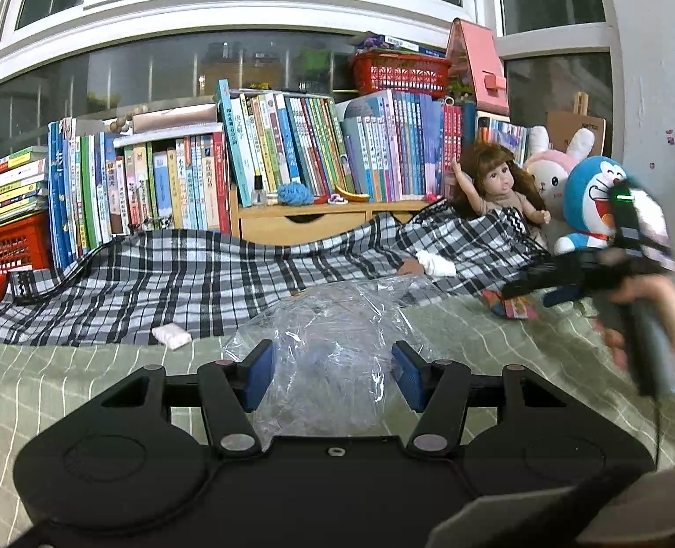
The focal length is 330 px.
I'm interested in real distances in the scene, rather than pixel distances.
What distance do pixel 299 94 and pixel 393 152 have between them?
21.6cm

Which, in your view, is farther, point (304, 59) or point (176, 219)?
point (304, 59)

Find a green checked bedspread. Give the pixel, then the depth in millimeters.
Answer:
(493, 338), 333 millimeters

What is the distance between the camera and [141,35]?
0.50 m

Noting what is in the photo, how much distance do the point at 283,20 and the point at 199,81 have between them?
0.26 m

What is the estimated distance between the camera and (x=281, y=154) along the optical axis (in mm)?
588

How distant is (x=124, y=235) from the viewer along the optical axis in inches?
19.13

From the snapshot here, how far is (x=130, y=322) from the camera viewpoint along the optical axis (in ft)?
1.12

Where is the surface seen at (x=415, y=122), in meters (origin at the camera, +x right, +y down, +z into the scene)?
(0.160, -0.311, 0.616)

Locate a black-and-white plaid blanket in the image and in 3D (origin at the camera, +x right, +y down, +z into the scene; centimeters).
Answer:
(171, 281), at (-25.6, 1.2, 46.8)

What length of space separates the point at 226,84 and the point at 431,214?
0.46 metres

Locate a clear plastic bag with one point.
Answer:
(333, 338)

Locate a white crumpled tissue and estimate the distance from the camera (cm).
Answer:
(436,265), 48.6 cm

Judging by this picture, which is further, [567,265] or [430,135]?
[430,135]

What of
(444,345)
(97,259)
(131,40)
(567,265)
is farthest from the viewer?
(131,40)

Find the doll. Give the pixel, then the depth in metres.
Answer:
(499, 188), 0.551 metres

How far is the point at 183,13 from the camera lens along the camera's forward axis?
50.2 cm

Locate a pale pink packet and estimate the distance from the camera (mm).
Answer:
(171, 336), 315 mm

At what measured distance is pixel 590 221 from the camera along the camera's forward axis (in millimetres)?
424

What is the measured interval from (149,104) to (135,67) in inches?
4.57

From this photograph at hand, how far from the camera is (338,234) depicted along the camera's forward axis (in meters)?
0.59

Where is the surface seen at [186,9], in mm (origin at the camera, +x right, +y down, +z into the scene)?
(-336, -589, 500)

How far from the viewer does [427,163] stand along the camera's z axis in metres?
0.66
